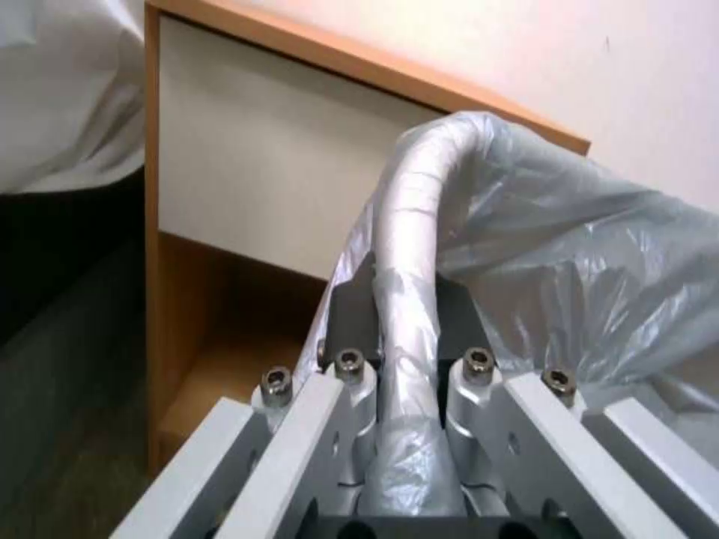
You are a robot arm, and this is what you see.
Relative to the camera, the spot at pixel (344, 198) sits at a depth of 33.9 cm.
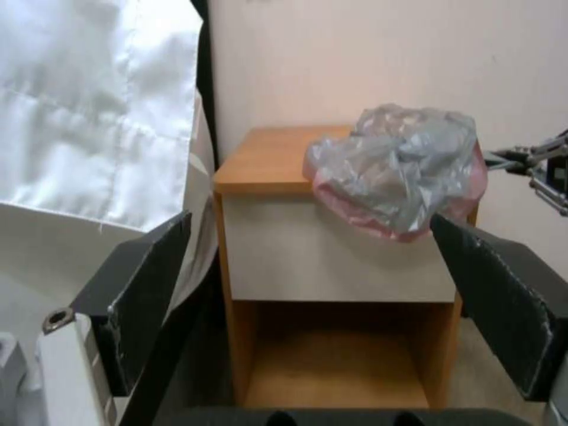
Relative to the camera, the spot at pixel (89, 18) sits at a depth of 16.0 cm.
